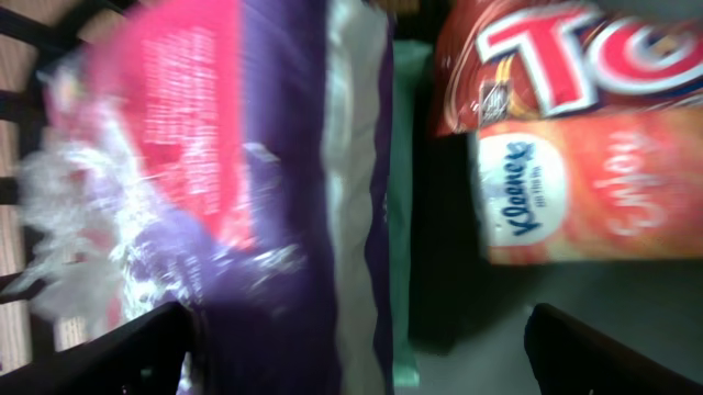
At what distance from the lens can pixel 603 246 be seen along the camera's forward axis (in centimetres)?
10.7

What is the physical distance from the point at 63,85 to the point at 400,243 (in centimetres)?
13.0

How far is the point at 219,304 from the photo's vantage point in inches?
3.14

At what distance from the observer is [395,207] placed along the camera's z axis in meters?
0.127

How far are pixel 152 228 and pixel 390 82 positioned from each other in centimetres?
7.2

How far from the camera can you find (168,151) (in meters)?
0.085

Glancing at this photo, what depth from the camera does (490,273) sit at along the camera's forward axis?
0.147 m

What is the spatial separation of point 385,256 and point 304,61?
57mm

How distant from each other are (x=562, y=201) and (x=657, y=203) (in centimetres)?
2.5

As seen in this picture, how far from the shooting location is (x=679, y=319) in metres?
0.130

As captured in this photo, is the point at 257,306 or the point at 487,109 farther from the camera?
the point at 487,109

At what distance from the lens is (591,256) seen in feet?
0.358

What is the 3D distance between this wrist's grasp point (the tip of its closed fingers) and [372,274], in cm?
1.4

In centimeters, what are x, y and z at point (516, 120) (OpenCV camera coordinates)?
(5.0, -2.4, 11.0)

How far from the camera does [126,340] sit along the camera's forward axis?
73mm

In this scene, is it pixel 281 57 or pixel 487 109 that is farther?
pixel 487 109

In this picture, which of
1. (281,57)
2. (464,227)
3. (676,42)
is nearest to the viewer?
(281,57)

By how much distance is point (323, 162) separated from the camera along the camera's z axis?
0.079m

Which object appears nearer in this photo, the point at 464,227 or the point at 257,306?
the point at 257,306

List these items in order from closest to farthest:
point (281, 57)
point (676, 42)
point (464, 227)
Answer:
point (281, 57) < point (676, 42) < point (464, 227)

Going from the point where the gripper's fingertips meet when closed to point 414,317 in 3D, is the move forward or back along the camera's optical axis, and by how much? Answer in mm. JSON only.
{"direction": "forward", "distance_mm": 62}

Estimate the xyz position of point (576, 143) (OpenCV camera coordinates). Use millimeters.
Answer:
(66, -17, 106)

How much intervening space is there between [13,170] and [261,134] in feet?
0.395

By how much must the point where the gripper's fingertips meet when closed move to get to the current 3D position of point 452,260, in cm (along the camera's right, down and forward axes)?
(4.2, -0.7, 5.5)

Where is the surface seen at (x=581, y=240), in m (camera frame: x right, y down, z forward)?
(0.070, 0.013, 0.108)

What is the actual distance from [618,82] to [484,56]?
3.7 cm

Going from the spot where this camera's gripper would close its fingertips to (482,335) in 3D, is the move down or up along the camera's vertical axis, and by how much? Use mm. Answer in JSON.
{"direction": "down", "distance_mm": 24}
